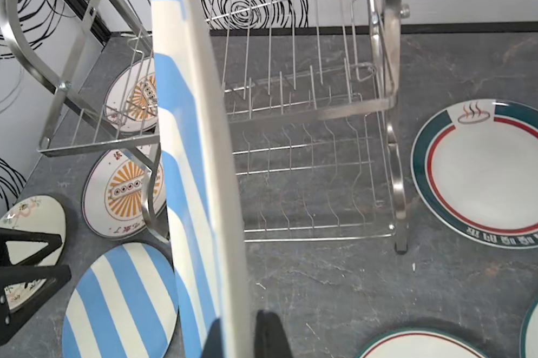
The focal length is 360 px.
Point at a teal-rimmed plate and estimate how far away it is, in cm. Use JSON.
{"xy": [502, 169], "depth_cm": 48.5}
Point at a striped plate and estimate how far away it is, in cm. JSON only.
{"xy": [119, 320], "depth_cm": 55.8}
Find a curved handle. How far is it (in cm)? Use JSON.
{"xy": [11, 18], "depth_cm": 31.9}
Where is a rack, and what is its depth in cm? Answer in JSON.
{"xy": [321, 176], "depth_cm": 57.3}
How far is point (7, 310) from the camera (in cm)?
34.5
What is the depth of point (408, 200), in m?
0.509
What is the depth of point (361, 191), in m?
0.538
